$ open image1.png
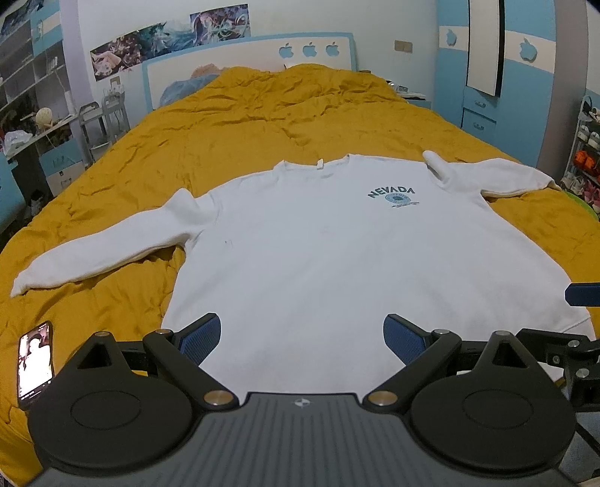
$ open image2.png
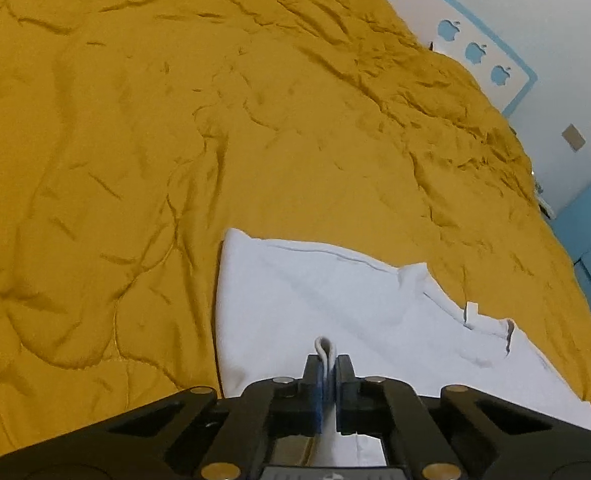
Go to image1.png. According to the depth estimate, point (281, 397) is 0.062m from the camera.
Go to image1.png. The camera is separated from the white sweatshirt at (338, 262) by 0.314m.
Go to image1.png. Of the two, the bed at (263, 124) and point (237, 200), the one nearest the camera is point (237, 200).
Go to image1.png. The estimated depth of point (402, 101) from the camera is 1.380m.
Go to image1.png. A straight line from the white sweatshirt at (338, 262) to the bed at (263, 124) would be 0.849m long.
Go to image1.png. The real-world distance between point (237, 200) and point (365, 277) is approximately 0.316m.
